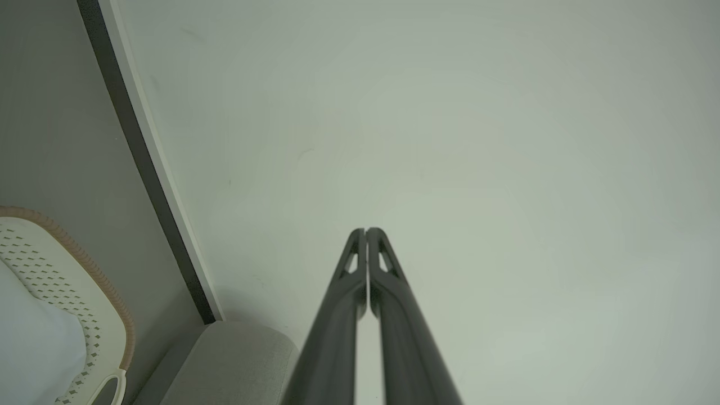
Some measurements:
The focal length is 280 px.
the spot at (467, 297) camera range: 75.8 cm
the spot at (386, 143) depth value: 55.1 cm
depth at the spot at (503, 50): 46.2 cm
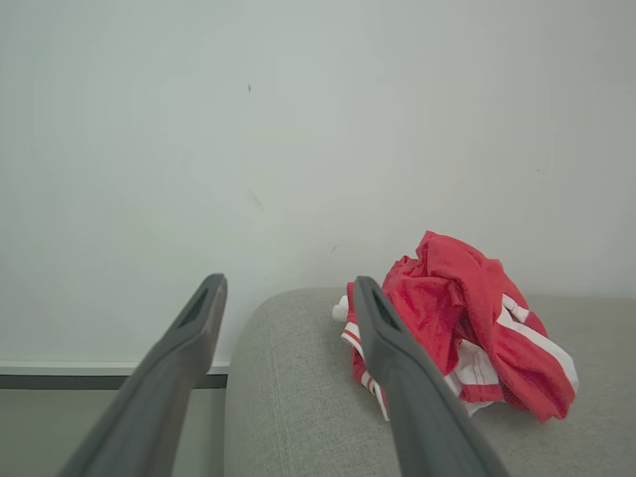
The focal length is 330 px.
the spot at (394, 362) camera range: 7.6 cm
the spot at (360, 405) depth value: 28.2 cm
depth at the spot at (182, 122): 47.3 cm
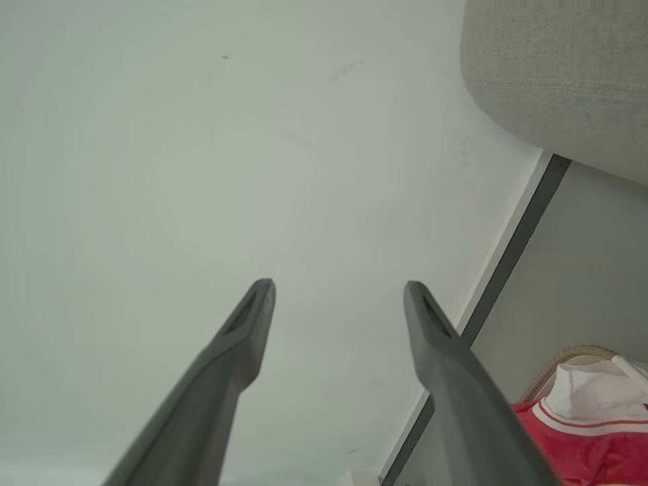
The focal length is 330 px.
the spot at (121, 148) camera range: 51.5 cm
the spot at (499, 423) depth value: 5.8 cm
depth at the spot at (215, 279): 62.3 cm
